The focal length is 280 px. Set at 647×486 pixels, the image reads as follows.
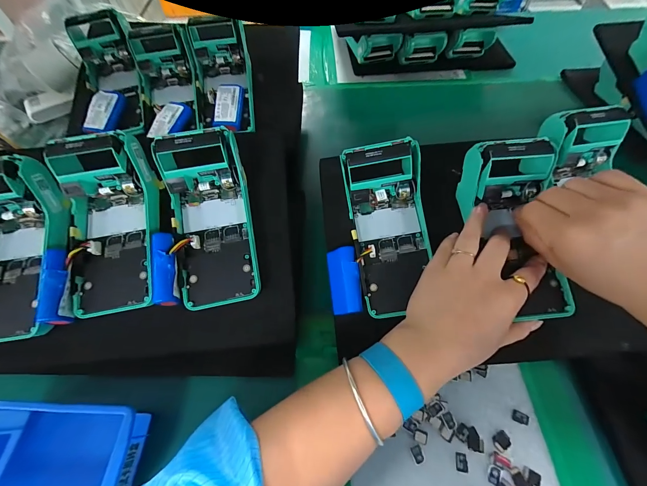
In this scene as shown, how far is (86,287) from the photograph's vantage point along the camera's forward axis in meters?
0.28

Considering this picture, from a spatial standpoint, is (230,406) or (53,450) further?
(53,450)

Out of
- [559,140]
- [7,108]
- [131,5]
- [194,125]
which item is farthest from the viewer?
[131,5]

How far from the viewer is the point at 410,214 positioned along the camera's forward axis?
306 mm

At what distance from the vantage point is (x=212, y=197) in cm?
30.8

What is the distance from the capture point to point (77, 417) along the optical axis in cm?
31.1

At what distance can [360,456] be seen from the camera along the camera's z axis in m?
0.20

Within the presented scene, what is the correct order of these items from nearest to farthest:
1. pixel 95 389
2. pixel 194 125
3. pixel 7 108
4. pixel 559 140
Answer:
pixel 559 140
pixel 95 389
pixel 194 125
pixel 7 108

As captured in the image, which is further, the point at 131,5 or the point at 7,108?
the point at 131,5

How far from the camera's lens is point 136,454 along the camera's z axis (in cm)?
26.9

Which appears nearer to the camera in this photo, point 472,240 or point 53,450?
point 472,240

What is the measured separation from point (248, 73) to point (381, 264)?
345 mm

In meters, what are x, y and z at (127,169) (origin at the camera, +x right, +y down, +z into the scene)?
(-0.193, -0.073, 0.277)

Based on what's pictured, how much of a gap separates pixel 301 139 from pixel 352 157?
25.1 centimetres

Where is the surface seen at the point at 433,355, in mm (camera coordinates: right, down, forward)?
(88, 90, 223)

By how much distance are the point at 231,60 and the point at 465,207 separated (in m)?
0.39

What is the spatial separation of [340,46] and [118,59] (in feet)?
1.47

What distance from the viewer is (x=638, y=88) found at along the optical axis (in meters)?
0.42

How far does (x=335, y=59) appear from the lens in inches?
24.79

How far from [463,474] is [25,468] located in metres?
0.43

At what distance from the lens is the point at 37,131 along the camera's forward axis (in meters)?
0.49

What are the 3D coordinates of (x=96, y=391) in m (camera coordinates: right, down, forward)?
(-0.263, 0.172, 0.325)

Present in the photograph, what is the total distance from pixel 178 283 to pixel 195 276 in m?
0.02
